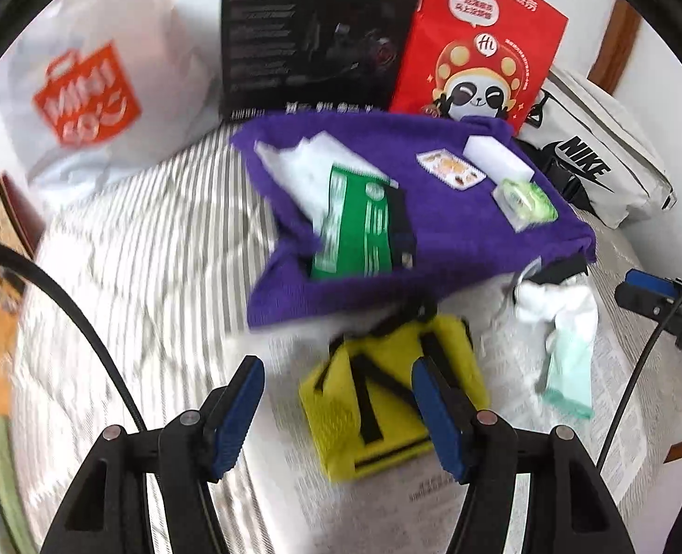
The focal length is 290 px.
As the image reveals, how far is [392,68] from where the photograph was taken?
0.892 feet

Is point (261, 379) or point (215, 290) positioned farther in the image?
point (215, 290)

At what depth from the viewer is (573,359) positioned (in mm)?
155

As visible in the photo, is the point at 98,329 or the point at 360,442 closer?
the point at 360,442

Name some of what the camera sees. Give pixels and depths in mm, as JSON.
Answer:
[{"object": "yellow pouch", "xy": [389, 393], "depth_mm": 142}]

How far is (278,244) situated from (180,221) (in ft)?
0.376

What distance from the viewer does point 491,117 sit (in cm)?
30.7

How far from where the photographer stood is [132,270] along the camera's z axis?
7.09 inches

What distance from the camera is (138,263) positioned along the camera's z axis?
0.181 m

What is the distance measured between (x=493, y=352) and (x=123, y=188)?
369mm

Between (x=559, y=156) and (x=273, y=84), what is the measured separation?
0.433 m

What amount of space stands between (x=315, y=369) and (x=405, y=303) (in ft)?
0.223

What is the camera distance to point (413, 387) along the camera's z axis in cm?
10.8

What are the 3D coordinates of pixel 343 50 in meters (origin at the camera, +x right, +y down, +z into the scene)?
(0.004, -0.252, 0.242)

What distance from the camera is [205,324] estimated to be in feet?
0.545

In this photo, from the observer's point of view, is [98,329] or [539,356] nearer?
[98,329]

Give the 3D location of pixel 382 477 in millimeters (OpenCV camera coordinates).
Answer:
(23, 109, 128)

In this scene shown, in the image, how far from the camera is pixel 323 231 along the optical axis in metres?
0.198
